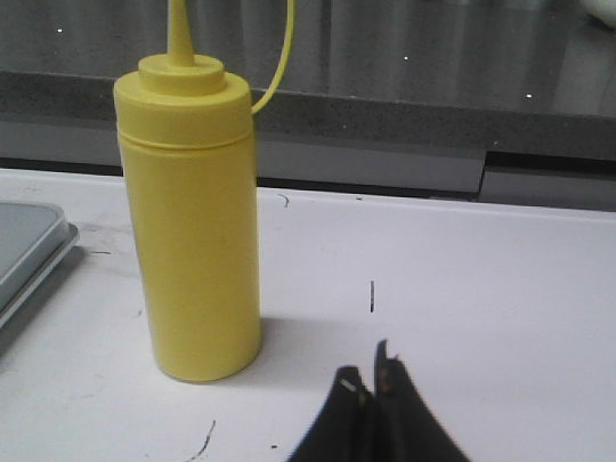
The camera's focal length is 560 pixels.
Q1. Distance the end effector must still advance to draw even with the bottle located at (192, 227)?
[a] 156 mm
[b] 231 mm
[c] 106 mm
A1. a

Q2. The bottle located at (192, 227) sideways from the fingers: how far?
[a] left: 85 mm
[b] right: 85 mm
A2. a

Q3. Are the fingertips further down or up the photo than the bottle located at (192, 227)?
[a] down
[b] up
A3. a

